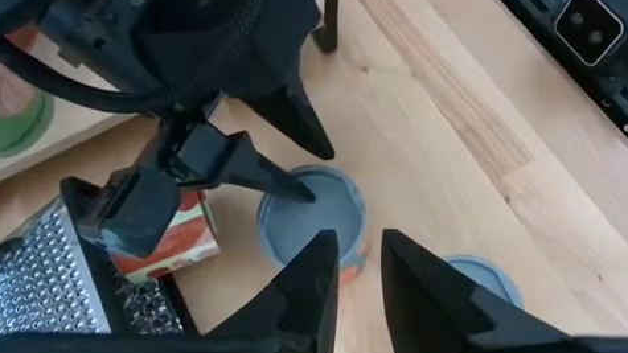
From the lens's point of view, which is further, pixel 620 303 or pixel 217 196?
pixel 217 196

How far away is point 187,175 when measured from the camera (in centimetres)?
19.1

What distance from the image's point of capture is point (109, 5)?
16.2 cm

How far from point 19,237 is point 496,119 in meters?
0.325

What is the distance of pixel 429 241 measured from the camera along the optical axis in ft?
0.936

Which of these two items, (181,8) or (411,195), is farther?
(411,195)

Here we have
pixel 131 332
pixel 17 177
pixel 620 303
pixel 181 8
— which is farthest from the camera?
pixel 17 177

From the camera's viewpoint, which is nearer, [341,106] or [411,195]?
[411,195]

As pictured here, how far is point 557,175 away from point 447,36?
0.136 metres

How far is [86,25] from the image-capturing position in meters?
0.161

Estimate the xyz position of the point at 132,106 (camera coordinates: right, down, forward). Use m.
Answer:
(-0.068, -0.026, 0.159)

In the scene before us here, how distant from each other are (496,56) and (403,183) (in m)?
0.126

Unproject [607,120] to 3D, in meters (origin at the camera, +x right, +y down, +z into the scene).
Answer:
(0.205, -0.039, 0.294)

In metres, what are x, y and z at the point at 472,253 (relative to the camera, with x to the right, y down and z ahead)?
(0.103, 0.050, 0.278)

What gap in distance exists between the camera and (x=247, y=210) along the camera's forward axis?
31.6 cm

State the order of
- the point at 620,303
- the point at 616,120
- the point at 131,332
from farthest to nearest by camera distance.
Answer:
the point at 616,120 → the point at 620,303 → the point at 131,332

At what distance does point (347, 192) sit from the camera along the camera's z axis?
25.1cm

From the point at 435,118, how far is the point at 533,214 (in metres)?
0.094

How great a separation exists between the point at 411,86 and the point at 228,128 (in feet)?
0.486

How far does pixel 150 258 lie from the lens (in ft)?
0.845

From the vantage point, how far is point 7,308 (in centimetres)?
24.7

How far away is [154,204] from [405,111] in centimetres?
20.9

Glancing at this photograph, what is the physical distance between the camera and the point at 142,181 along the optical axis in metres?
0.170
